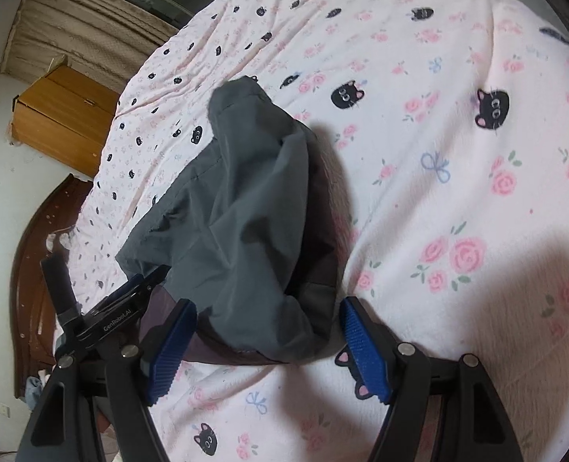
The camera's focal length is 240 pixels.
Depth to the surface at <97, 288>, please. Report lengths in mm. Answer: 592 millimetres
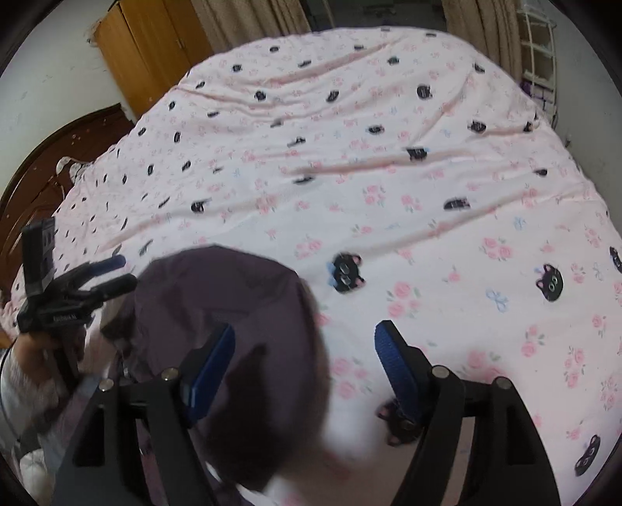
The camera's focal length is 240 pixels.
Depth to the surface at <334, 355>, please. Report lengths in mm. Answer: 148 millimetres
